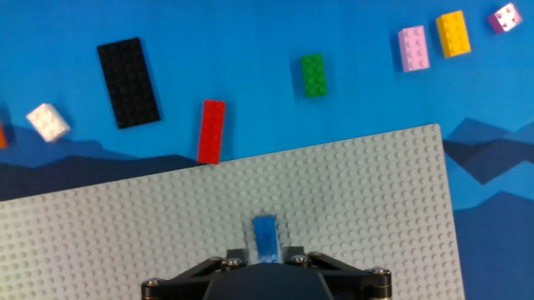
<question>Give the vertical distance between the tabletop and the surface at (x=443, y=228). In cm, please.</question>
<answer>~0 centimeters</answer>
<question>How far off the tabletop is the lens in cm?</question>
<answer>~30 centimeters</answer>
